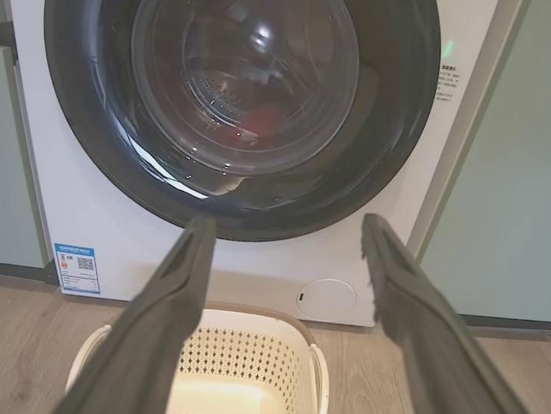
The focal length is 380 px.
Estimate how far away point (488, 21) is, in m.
0.470
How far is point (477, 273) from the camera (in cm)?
69.4
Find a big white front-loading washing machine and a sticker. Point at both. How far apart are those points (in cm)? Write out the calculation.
Big white front-loading washing machine: pixel (245, 63), depth ≈ 51.3 cm
Sticker: pixel (75, 258), depth ≈ 65.8 cm
Gap in the image plane ≈ 43.8 cm
Depth gap = 65.8 - 51.3 = 14.5 cm
Distance = √(gap in the image plane² + depth gap²) = √(43.8² + 14.5²) = 46.1 cm
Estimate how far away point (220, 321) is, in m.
0.585
